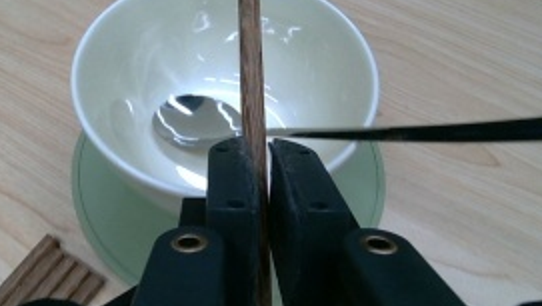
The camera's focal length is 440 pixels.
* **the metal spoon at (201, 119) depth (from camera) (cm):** 22
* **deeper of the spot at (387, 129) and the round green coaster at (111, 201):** round green coaster at (111, 201)
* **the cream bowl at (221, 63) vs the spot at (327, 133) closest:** spot at (327, 133)
